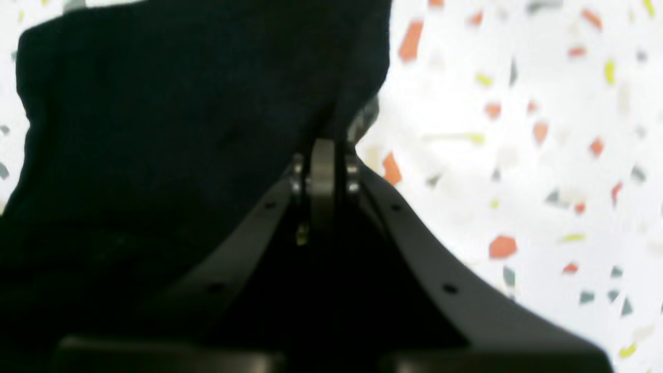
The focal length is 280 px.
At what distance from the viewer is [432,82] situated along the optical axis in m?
0.13

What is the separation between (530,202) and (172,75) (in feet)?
0.56

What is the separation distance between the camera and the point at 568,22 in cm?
12.8

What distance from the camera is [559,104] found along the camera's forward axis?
0.13 m

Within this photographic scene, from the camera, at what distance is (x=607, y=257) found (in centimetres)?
13.1

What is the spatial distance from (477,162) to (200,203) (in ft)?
0.42

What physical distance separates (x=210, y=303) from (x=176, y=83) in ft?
0.35

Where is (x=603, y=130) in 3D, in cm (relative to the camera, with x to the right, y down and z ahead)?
(12.6, -2.6, 13.0)

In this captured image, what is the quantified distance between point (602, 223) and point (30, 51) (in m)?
0.27

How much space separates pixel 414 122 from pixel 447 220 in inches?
1.87

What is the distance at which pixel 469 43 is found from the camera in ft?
0.42

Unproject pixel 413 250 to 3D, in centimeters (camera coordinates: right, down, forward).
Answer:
(1.9, 1.5, 6.7)

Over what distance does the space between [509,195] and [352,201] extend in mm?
84

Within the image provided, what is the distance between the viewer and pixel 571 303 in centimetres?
13.2

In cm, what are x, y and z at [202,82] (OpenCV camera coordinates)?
(-5.6, -4.5, 12.3)

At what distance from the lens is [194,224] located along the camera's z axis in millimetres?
128

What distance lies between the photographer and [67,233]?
124 mm

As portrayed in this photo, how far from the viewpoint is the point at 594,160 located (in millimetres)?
130
